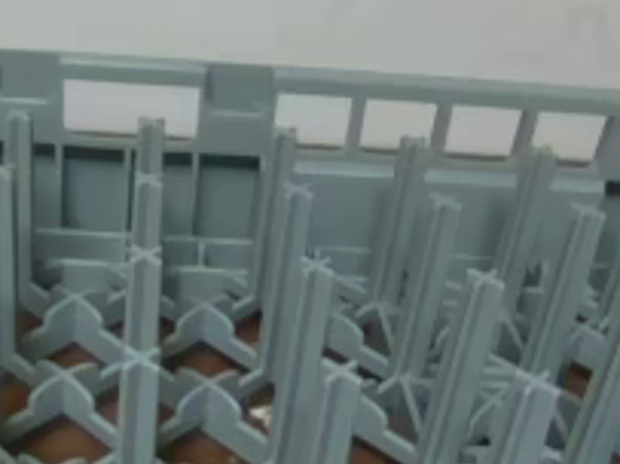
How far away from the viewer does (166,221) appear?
18.26 inches

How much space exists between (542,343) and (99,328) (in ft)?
0.585

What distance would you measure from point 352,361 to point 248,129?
112mm

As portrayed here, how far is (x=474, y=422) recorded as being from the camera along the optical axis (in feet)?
1.223

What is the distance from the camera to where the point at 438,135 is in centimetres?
47.1

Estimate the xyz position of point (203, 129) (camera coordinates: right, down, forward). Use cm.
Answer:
(-4.9, -4.5, 44.4)

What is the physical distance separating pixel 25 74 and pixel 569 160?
257 mm

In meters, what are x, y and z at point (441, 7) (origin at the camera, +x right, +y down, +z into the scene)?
(0.074, -0.131, 0.603)

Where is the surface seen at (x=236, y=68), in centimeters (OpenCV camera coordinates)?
(-3.3, -7.1, 43.7)

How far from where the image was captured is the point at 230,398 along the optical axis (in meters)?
0.363

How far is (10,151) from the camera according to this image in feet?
1.422

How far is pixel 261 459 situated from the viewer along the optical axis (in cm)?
35.0

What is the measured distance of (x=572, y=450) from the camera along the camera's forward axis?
363 mm

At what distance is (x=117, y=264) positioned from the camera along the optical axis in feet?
1.456

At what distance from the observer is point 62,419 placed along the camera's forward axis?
1.136ft
